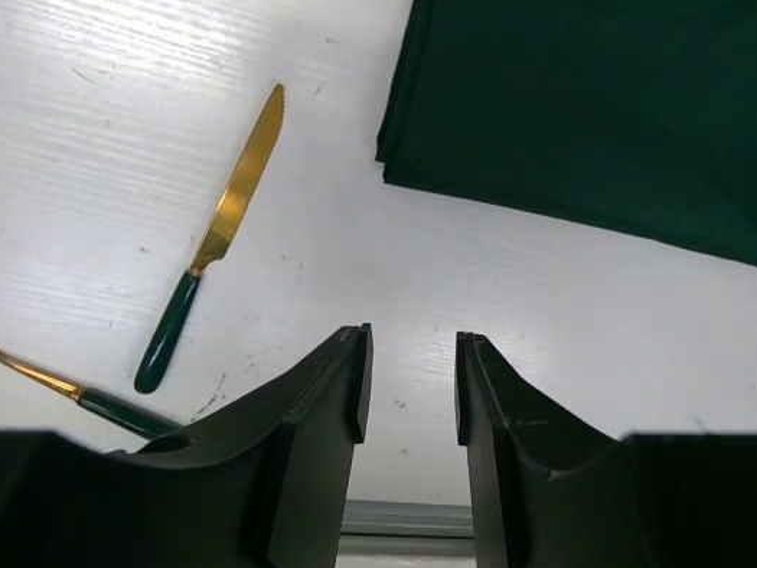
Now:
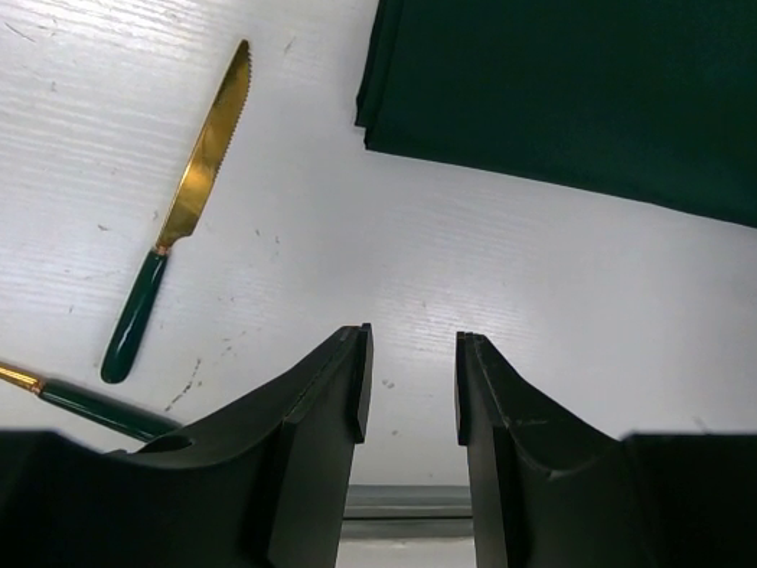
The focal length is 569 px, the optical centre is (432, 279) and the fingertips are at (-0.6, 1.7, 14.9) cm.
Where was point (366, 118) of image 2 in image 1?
[386, 154]
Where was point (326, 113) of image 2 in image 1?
[349, 150]
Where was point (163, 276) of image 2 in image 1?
[195, 295]
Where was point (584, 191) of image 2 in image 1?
[591, 226]
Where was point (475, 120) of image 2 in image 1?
[486, 158]
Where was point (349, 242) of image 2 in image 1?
[367, 269]
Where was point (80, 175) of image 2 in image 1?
[126, 202]
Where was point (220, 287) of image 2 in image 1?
[247, 307]
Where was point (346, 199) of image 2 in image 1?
[365, 229]
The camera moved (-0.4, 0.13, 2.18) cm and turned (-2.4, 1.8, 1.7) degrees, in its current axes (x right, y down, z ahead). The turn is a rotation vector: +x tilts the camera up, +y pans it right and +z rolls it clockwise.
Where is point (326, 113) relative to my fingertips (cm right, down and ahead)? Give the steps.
Match in image 1: (349, 150)
Lens distortion: small
With the camera's turn undone = (349, 150) rotated by (2.4, -1.8, -1.7) degrees = (325, 127)
Parallax in y = 127 - 113 = 14 px
Pixels from centre = 127 - 279 = -152 px
Depth = (focal length * move down - pixels from centre * move ahead) / parallax = (569 * 0.13 - (-152) * 2.18) / 14 = (73.97 - (-331.36)) / 14 = 405.33 / 14 = 29.0 cm
Right of the camera = (x - centre x) * depth / focal length = (326 - 432) * 29.0 / 569 = -5.4 cm
Down from the camera = (y - centre y) * depth / focal length = (113 - 279) * 29.0 / 569 = -8.5 cm
From the fingertips = (right, down, depth) - fingertips = (-5.4, -8.5, 29.0) - (-0.6, 1.7, 14.9) = (-4.8, -10.2, 14.1) cm
Between the fingers? no
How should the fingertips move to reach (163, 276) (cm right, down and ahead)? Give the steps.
Match in image 1: (195, 295)
Lens distortion: small
With the camera's turn undone = (195, 295) rotated by (2.4, -1.8, -1.7) degrees = (174, 279)
Parallax in x = 174 - 163 = 11 px
Pixels from centre = 174 - 432 = -258 px
Depth = (focal length * move right - pixels from centre * move ahead) / parallax = (569 * (-0.4) - (-258) * 2.18) / 11 = (-227.6 - (-562.44)) / 11 = 334.84 / 11 = 30.4 cm
Right of the camera = (x - centre x) * depth / focal length = (163 - 432) * 30.4 / 569 = -14.4 cm
Down from the camera = (y - centre y) * depth / focal length = (276 - 279) * 30.4 / 569 = -0.2 cm
From the fingertips = (right, down, depth) - fingertips = (-14.4, -0.2, 30.4) - (-0.6, 1.7, 14.9) = (-13.8, -1.9, 15.5) cm
Between the fingers? no
